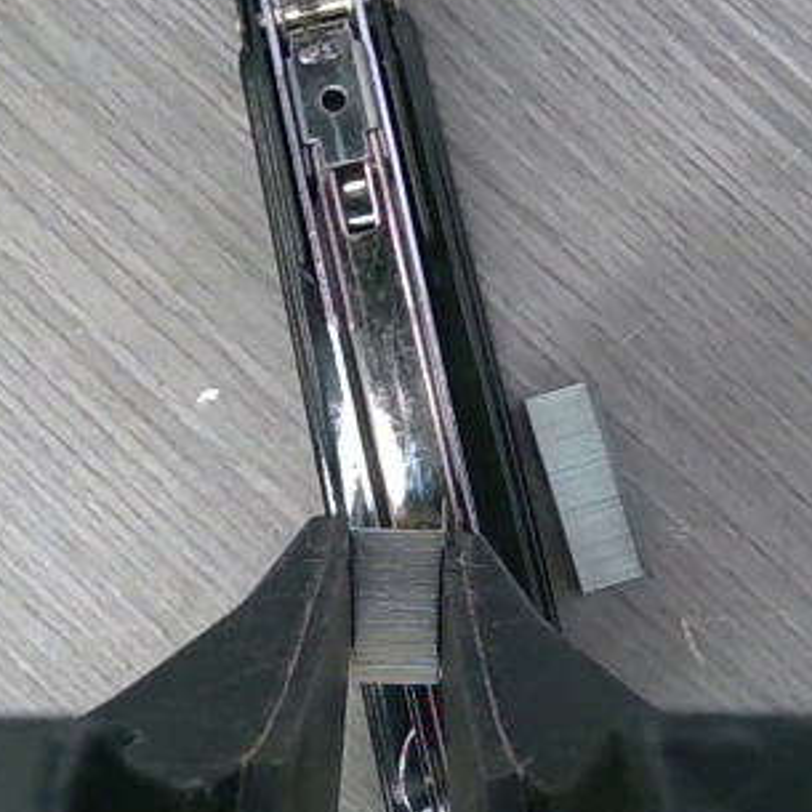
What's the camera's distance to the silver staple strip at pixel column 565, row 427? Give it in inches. 7.2 in.
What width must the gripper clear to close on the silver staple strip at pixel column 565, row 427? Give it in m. 0.011 m.
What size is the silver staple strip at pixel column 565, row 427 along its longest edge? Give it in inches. 1.4 in.
